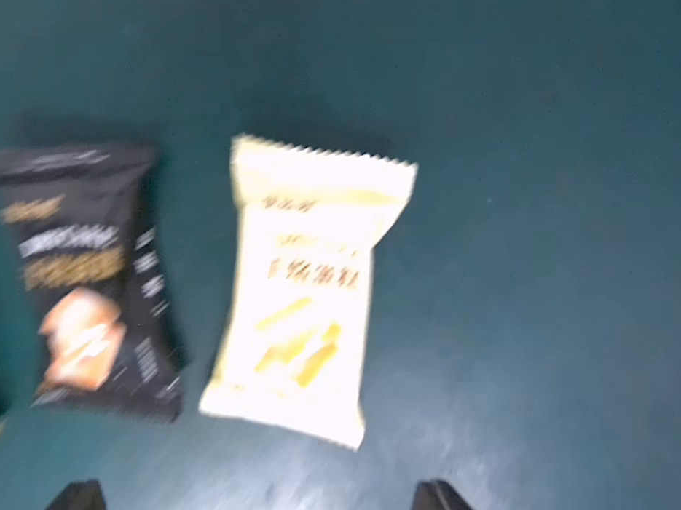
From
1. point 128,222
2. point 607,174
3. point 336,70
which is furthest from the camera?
point 607,174

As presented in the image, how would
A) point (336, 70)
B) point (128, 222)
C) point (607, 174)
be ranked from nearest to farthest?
1. point (128, 222)
2. point (336, 70)
3. point (607, 174)

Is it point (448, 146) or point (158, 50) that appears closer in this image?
point (158, 50)

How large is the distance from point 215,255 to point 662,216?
153 mm

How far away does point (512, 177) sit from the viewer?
185 mm

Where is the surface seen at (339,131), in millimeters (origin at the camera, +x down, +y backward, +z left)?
(-40, -172, 2)

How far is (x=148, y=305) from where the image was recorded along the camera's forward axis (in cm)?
15.7

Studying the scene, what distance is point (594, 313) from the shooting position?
195 mm

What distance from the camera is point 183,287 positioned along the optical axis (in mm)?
168

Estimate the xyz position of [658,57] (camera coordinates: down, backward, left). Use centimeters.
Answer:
(-6.2, -18.8, -10.2)

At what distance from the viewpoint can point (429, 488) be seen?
9.7 cm

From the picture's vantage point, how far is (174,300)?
0.552ft

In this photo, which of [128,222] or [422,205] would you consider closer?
[128,222]

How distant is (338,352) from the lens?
16.4 cm

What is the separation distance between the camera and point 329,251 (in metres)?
0.16

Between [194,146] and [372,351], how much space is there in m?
0.09

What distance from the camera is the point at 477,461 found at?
0.19 meters

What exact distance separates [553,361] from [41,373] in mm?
182

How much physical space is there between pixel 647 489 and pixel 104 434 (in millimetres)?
197

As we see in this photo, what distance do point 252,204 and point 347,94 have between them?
50 millimetres

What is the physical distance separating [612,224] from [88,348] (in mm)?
182

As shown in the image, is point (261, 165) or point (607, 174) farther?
point (607, 174)

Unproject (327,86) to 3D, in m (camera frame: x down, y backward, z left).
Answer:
(-0.054, -0.170, 0.006)
